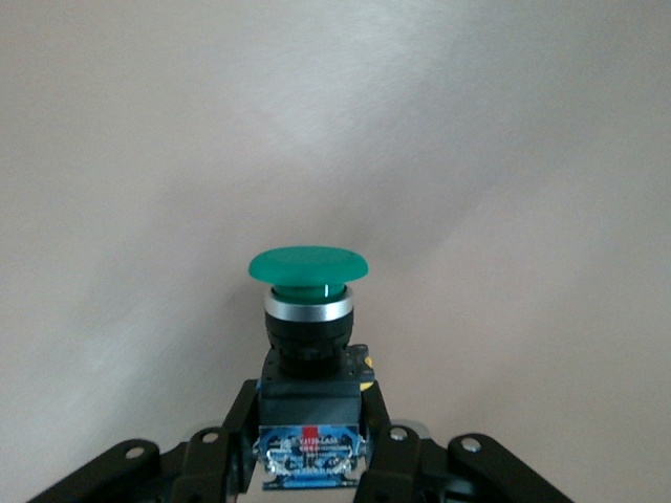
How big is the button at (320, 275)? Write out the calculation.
Actual size ≈ 3.7 cm
Edge pixels: (251, 275), (365, 275)
Apparent size = 365 - 251 = 114 px
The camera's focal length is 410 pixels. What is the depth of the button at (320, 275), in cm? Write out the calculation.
Distance = focal length * actual size / apparent size = 410 * 3.7 / 114 = 13.3 cm
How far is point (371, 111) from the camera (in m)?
0.226
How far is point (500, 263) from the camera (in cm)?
25.4
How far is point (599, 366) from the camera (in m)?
0.278
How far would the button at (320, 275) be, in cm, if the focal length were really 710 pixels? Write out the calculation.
Distance = focal length * actual size / apparent size = 710 * 3.7 / 114 = 23.0 cm
